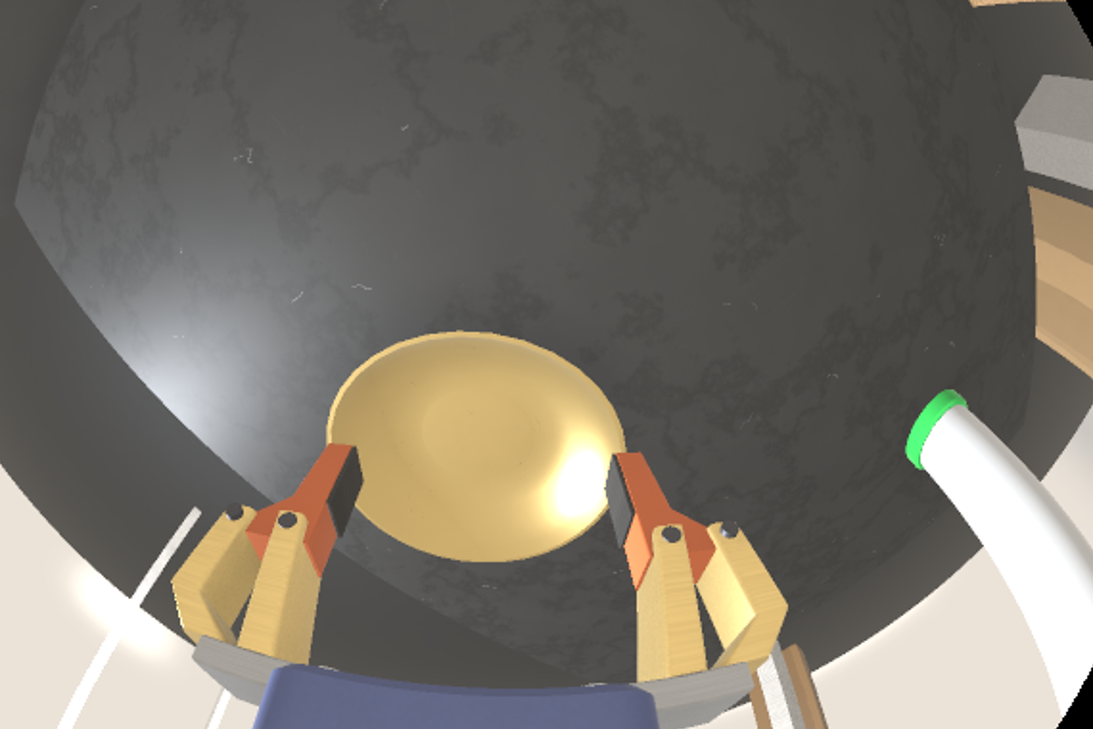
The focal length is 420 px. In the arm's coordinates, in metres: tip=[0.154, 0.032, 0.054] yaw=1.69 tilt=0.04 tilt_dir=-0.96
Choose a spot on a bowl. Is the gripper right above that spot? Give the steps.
Bowl: at (478, 446)
Going straight down, the gripper lands at: (503, 298)
Offset right in the image: about -0.015 m
Offset up in the image: about -0.106 m
Image right, in the arm's axes = (cos(yaw), sin(yaw)) = (cos(1.69), sin(1.69)) = (-0.119, 0.993)
Image up, in the arm's axes = (-sin(yaw), cos(yaw)) = (-0.993, -0.119)
Move = offset right * image right + offset up * image up = -0.015 * (-0.119, 0.993) + (-0.106) * (-0.993, -0.119) = (0.107, -0.002) m
Goal = tip + move = (0.154, 0.032) + (0.107, -0.002) = (0.261, 0.030) m
Length of the move = sqrt(0.107^2 + (-0.002)^2) = 0.107 m
Lined up (within 0.02 m)? 0.107 >= 0.02, so no
